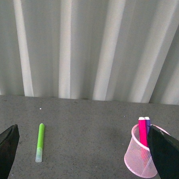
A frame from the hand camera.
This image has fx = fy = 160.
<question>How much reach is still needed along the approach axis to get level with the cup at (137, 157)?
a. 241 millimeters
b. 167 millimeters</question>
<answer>b.</answer>
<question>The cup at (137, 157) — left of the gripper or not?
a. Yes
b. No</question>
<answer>b.</answer>
